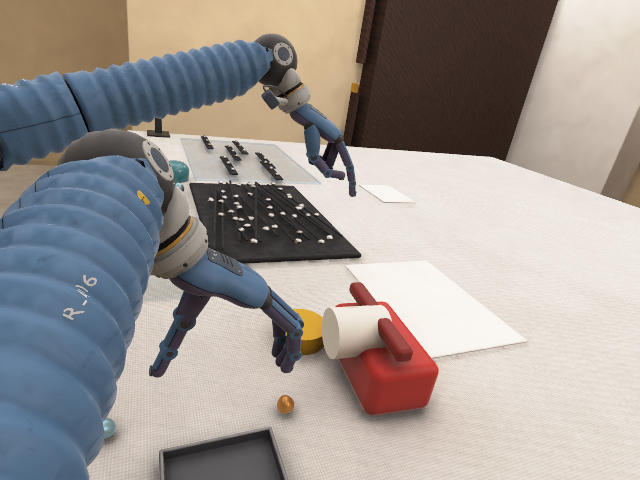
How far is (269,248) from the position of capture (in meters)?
1.196

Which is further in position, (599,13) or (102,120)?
(599,13)

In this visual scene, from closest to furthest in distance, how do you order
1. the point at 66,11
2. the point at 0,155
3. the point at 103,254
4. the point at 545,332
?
the point at 103,254 < the point at 0,155 < the point at 545,332 < the point at 66,11

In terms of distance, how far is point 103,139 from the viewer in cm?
29.8

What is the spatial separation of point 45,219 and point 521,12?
15.559 feet

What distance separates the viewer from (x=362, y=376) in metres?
0.688

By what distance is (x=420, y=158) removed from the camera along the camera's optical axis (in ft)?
9.973

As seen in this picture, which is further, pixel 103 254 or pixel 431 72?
pixel 431 72

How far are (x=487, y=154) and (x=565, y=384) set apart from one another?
13.310ft

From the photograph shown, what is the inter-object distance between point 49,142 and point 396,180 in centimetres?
195.0

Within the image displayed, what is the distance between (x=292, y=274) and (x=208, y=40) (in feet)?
9.293

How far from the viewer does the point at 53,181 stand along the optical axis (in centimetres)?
24.0

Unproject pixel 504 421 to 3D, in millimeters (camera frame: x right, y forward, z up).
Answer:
(334, 724, -328)

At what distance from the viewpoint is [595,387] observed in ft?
2.788

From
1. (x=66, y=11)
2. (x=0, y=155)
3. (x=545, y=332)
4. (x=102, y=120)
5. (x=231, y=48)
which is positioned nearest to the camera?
(x=0, y=155)

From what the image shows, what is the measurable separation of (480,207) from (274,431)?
1.706 meters

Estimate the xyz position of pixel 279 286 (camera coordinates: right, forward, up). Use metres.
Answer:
(-0.105, 1.040, -0.121)

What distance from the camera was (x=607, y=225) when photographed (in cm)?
205.5

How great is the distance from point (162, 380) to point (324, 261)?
24.21 inches

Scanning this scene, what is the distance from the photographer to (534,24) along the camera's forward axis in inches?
156.40

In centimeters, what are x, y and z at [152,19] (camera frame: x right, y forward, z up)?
(-126.6, 302.7, 166.6)

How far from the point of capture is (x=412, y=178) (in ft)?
7.840
